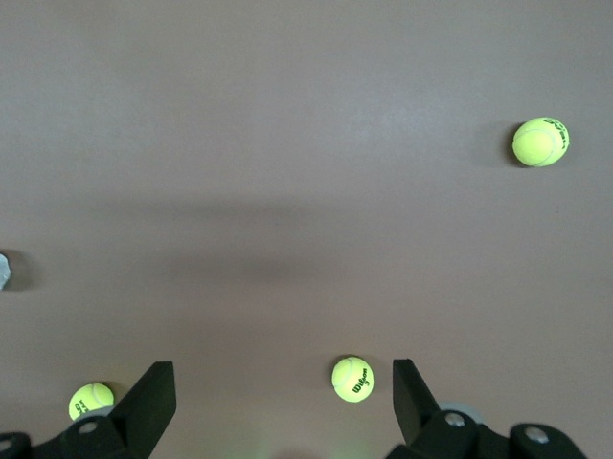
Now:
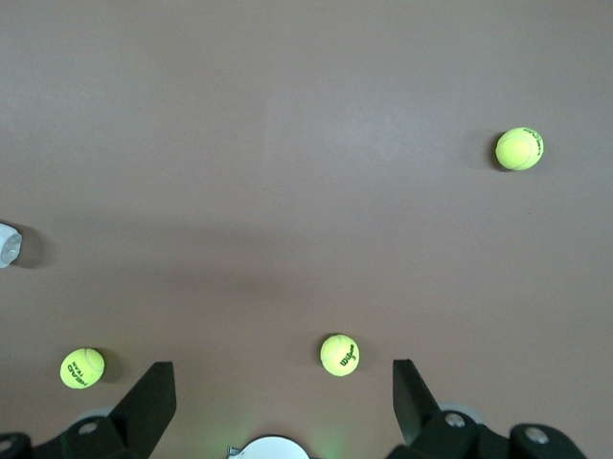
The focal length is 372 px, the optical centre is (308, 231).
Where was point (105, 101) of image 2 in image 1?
[82, 129]
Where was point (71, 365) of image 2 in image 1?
[78, 404]
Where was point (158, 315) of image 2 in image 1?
[160, 346]
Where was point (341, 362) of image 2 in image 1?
[354, 389]
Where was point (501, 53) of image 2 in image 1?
[512, 32]
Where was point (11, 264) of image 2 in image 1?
[9, 303]
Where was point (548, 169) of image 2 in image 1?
[576, 161]
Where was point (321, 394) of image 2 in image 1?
[337, 418]
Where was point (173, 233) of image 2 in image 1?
[167, 262]
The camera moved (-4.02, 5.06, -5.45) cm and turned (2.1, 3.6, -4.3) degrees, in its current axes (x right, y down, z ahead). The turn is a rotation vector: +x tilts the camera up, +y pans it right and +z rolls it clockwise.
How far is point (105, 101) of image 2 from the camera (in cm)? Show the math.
In image 1: (82, 129)
Lens distortion: small
With the camera's turn undone = (82, 129) rotated by (-2.1, -3.6, 4.3) degrees = (59, 122)
Shift in x = 59 − 105 = -46 px
Pixels from centre = 59 − 308 = -249 px
Depth = (focal length × move right − pixels from centre × move ahead) ÷ shift = (372 × (-4.02) − (-249) × (-5.45)) ÷ (-46) = (-1495.44 − 1357.05) ÷ (-46) = -2852.49 ÷ (-46) = 62.0 cm
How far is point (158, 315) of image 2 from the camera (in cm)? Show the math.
In image 1: (160, 346)
Lens distortion: small
With the camera's turn undone = (160, 346) rotated by (-2.1, -3.6, 4.3) degrees = (121, 352)
Shift in x = 121 − 158 = -37 px
Pixels from centre = 121 − 308 = -187 px
Depth = (focal length × move right − pixels from centre × move ahead) ÷ shift = (372 × (-4.02) − (-187) × (-5.45)) ÷ (-37) = (-1495.44 − 1019.15) ÷ (-37) = -2514.59 ÷ (-37) = 68.0 cm
